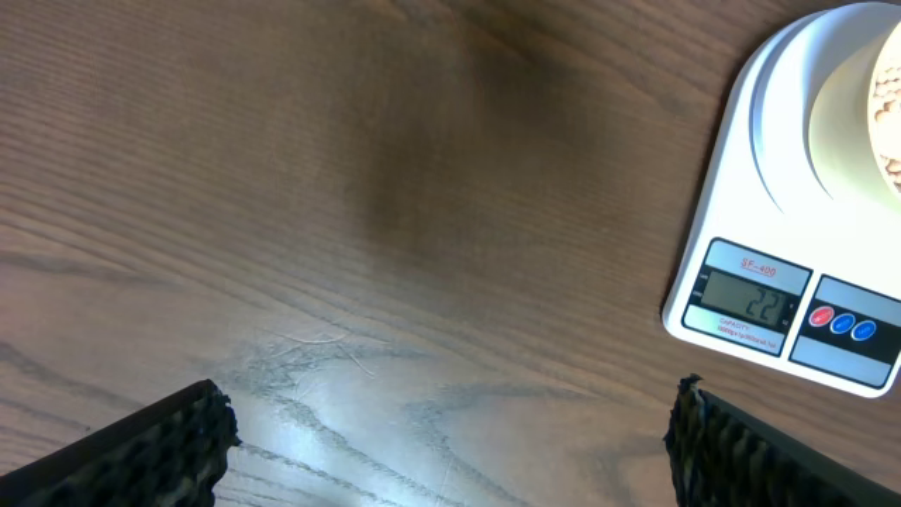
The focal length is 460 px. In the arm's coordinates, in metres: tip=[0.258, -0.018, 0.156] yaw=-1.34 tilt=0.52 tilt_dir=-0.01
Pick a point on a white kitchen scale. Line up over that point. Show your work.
White kitchen scale: pixel (786, 293)
Spot straight below the gripper: (413, 326)
Offset right in the picture ≈ 0.216 m
Offset up in the picture ≈ 0.020 m
Picture right, in the arm's axes = (cos(yaw), sin(yaw)) = (cos(-1.34), sin(-1.34)) = (0.229, -0.973)
Picture up, in the arm's axes = (-sin(yaw), cos(yaw)) = (0.973, 0.229)
Move = offset right × picture right + offset up × picture up = 0.216 × (0.229, -0.973) + 0.020 × (0.973, 0.229) = (0.069, -0.206) m
Target = tip + move = (0.258, -0.018) + (0.069, -0.206) = (0.327, -0.224) m
Distance to move = √(0.069² + (-0.206)²) = 0.217 m
Lined up already (within 0.02 m)? 0.217 ≥ 0.02, so no
